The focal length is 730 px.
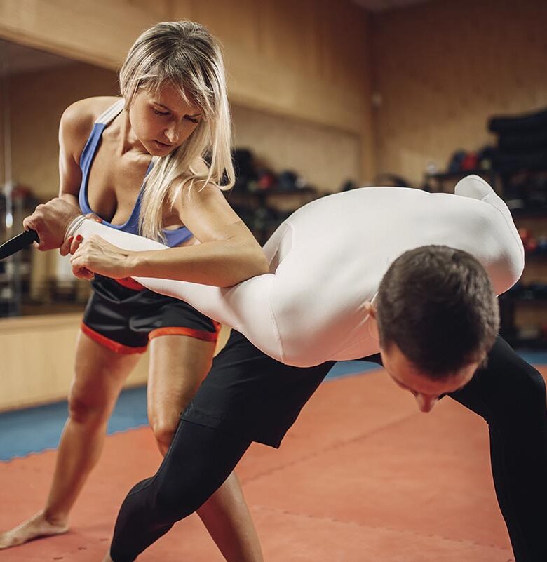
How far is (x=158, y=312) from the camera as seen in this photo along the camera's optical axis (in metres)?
1.92

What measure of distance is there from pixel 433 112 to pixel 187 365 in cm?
727

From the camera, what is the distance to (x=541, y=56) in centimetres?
783

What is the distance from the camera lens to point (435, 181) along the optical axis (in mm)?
8188

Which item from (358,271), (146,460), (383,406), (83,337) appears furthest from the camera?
(383,406)

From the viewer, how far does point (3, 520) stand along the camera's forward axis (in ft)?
7.51

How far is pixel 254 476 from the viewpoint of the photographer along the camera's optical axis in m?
2.76

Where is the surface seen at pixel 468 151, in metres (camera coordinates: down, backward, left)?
(-1.44, -8.12, -2.16)

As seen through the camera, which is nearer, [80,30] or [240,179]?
[80,30]

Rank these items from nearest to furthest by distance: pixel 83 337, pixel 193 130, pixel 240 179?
pixel 193 130 < pixel 83 337 < pixel 240 179

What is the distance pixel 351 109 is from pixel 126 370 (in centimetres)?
650

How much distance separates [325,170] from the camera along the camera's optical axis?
848 cm

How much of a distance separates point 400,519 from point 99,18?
12.6ft

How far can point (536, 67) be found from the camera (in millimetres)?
7859

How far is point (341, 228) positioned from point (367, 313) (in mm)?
181

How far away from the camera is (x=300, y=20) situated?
7.14 m

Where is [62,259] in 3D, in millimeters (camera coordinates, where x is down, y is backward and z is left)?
(-182, -6352, 1830)

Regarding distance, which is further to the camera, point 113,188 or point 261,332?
point 113,188

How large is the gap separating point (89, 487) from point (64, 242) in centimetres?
132

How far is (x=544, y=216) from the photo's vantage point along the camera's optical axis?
741 centimetres

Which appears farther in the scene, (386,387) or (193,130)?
(386,387)

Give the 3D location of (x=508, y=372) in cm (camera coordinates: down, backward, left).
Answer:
(17, -139, -44)

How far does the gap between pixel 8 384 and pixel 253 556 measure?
10.2ft
